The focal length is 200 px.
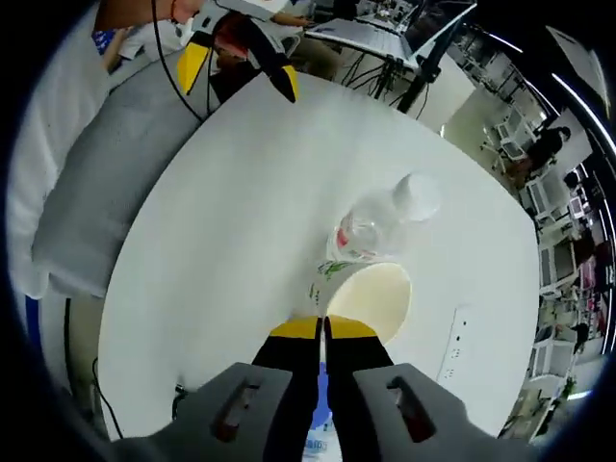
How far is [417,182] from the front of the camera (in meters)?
0.122

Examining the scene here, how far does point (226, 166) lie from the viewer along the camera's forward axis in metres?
0.290

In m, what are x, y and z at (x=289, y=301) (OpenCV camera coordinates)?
(-0.038, 0.098, 0.242)

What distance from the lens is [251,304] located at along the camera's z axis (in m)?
0.230

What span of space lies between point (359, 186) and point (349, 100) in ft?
0.838

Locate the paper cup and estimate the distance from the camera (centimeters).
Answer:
(369, 300), 12.7 centimeters

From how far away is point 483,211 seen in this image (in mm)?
405

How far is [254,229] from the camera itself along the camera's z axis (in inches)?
10.45

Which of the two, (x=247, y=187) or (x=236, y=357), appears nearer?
(x=236, y=357)

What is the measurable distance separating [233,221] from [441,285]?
35.2 cm

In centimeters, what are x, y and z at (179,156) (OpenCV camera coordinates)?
(-24.2, -11.7, 27.7)

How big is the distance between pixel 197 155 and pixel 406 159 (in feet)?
1.326

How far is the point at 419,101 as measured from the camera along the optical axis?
1.502 metres

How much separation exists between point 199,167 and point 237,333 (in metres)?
0.254

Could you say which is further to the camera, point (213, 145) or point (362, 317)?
point (213, 145)

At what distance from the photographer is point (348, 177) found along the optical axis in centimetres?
33.2

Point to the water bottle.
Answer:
[371,223]

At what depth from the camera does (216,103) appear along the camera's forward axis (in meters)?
0.330

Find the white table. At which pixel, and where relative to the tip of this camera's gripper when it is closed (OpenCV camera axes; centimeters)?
(221, 231), offset (-14.4, -4.5, 12.6)

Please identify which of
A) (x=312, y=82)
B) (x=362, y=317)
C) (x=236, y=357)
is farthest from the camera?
(x=312, y=82)
